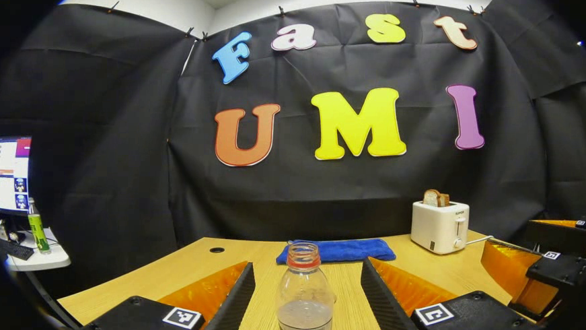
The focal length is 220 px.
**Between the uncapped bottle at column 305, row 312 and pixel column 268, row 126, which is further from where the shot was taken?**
pixel column 268, row 126

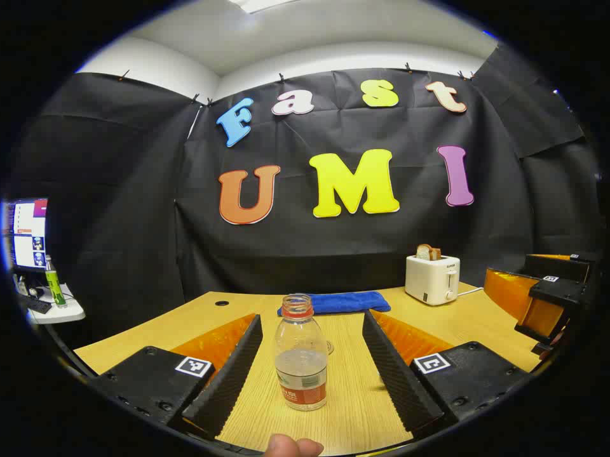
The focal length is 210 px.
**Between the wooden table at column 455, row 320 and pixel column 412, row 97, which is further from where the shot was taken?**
pixel column 412, row 97

